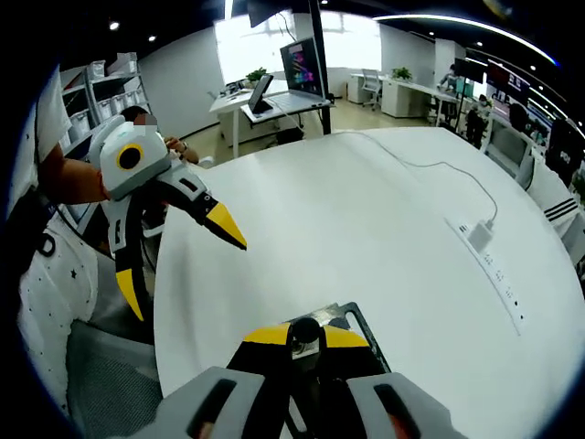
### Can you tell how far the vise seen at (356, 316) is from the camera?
8.8 in

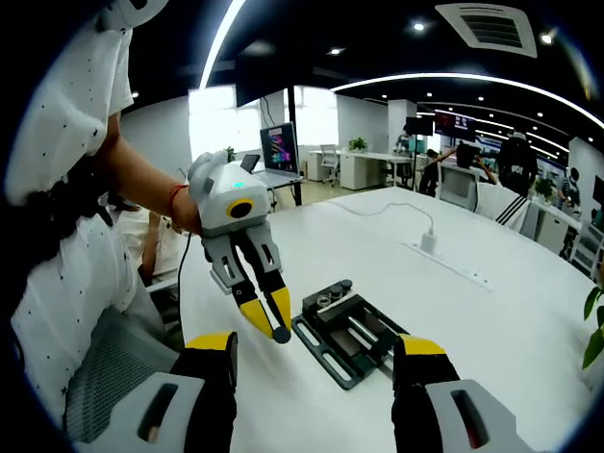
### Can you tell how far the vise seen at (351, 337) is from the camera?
9.9 in

